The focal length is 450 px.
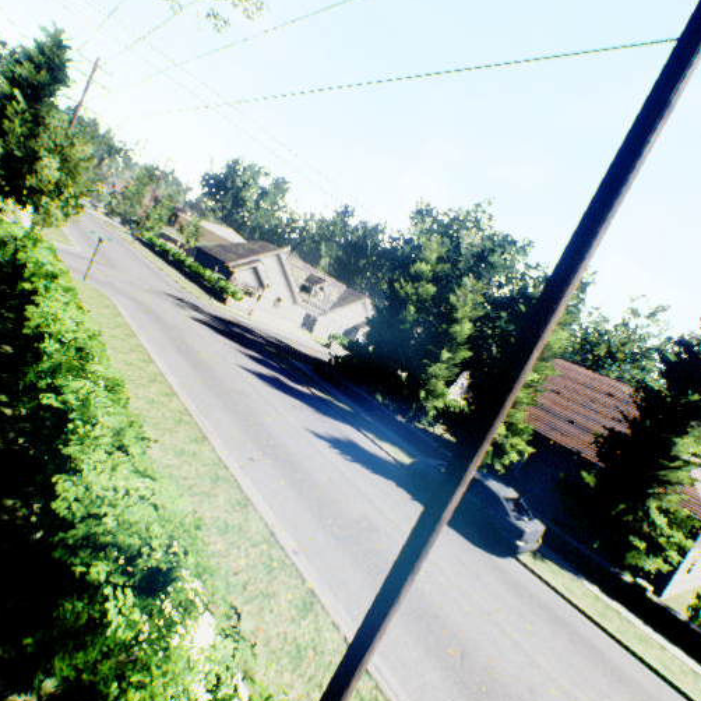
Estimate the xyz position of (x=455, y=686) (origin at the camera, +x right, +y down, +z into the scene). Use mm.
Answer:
(1679, 5345, 6821)

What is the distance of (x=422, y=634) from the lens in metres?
7.71

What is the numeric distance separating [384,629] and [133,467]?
342 centimetres

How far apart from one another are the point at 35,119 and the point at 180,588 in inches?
1393

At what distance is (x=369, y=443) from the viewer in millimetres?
18813

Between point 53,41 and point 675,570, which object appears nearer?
point 675,570

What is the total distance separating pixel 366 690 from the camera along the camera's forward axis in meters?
5.77

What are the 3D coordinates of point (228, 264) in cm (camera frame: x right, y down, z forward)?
(-1343, -934, 4987)

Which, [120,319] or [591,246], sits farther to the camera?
[120,319]

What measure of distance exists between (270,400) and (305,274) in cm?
4414

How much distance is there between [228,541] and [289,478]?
13.2 ft

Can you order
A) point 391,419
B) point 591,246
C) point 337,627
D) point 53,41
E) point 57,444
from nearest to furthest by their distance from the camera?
point 591,246 < point 57,444 < point 337,627 < point 391,419 < point 53,41

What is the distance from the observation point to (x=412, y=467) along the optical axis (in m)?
16.1

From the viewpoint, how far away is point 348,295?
64086mm

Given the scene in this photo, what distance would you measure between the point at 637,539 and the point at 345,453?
405 inches

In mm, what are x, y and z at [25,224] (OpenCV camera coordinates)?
(-22163, -8552, 31171)

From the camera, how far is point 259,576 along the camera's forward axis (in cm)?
702

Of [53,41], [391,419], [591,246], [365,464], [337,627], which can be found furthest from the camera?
[53,41]

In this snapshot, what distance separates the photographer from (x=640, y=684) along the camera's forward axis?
9.64 m

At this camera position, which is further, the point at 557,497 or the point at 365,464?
the point at 557,497

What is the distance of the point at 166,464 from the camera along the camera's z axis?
9.05 m

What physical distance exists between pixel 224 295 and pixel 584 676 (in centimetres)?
3884

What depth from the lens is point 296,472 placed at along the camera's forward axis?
12.1m
